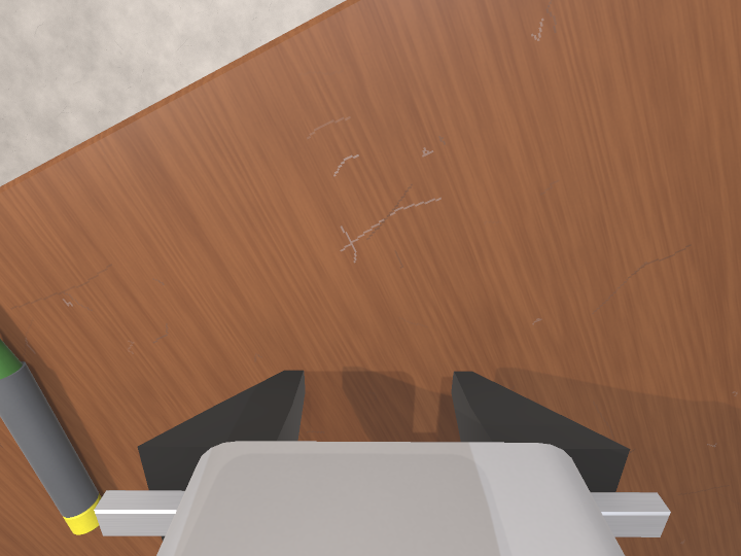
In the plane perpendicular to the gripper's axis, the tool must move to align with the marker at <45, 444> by 12.3 cm to the left and 3.1 cm down.
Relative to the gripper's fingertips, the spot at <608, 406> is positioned 9.1 cm to the right, 2.5 cm down and 1.6 cm forward.
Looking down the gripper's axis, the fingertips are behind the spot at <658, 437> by 1.6 cm.
